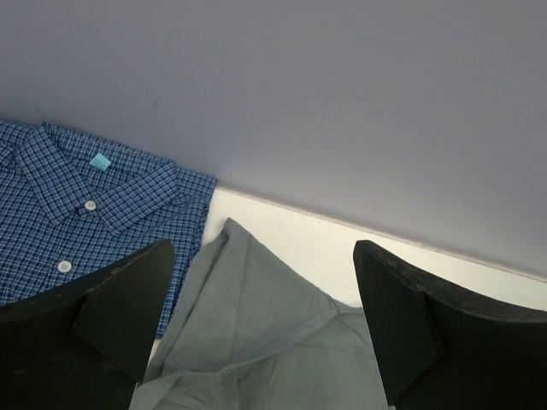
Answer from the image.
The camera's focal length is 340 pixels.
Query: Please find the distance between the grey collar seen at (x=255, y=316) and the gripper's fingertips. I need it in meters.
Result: 0.279
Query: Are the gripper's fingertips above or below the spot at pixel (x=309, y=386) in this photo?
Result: above
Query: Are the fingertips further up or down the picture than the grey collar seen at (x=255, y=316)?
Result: up
